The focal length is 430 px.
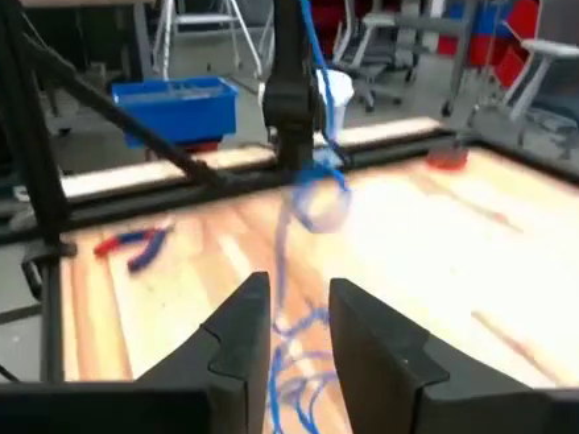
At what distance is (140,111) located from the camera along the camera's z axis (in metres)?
1.80

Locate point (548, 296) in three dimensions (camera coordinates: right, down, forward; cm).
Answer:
(26.0, 8.0, 44.6)

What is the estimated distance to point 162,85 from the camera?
2073mm

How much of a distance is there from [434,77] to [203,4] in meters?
2.56

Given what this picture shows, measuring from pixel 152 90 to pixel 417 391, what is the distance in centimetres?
220.2

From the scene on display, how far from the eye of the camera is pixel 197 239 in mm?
529

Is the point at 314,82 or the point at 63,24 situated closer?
the point at 314,82

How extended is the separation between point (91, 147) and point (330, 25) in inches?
112.07

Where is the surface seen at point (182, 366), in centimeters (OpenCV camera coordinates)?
(-1.6, 2.1, 6.0)

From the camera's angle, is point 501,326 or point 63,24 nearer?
point 501,326

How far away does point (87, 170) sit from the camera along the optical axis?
2413mm

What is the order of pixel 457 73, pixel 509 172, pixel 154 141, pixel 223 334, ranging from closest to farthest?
pixel 223 334 → pixel 154 141 → pixel 509 172 → pixel 457 73

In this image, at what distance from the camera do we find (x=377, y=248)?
0.52 metres

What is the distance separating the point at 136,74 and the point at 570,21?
7.747ft

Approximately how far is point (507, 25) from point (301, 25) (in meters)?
2.92

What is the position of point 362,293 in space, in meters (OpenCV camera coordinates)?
(0.016, 0.017, 0.095)

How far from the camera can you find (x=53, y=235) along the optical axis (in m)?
0.52

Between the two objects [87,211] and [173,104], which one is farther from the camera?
[173,104]

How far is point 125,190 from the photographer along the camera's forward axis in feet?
1.97

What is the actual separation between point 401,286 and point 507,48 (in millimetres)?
3118

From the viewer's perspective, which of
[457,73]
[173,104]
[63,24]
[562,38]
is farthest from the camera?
[457,73]

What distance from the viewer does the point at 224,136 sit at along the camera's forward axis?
202.9cm

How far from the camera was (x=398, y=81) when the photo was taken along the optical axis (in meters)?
4.25
